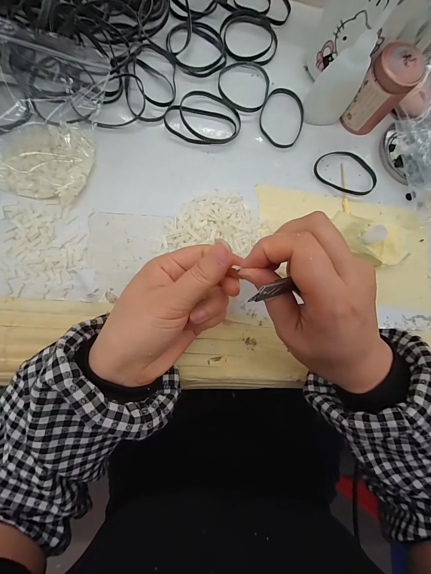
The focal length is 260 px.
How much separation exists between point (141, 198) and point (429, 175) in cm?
30.4

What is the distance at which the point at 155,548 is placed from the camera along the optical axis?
347 millimetres

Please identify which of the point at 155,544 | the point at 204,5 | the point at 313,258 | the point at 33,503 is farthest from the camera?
the point at 155,544

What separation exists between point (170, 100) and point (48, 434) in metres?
0.307

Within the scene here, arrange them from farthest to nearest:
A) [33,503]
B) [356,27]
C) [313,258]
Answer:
[356,27] > [33,503] > [313,258]

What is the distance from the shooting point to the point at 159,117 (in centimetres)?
25.9

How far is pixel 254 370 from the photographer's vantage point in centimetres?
24.4

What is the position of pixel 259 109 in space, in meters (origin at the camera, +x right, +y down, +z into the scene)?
(0.047, -0.191, 0.277)

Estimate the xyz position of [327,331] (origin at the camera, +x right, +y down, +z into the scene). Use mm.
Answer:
(63, 25, 144)

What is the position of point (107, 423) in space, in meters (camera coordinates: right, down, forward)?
(-0.068, 0.086, 0.162)

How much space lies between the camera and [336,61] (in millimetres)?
237

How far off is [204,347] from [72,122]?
248mm

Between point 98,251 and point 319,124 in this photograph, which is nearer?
point 98,251

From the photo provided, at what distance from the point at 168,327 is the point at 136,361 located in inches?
1.25

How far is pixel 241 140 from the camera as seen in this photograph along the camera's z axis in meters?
0.272

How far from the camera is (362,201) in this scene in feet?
0.932

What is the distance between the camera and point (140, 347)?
16.4 cm

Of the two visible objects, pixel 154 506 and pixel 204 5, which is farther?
pixel 154 506

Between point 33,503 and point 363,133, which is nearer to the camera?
point 33,503

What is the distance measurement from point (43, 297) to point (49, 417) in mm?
102

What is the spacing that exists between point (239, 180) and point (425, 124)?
0.214 meters

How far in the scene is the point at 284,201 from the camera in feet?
0.889

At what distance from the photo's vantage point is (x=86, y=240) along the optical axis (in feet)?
0.783
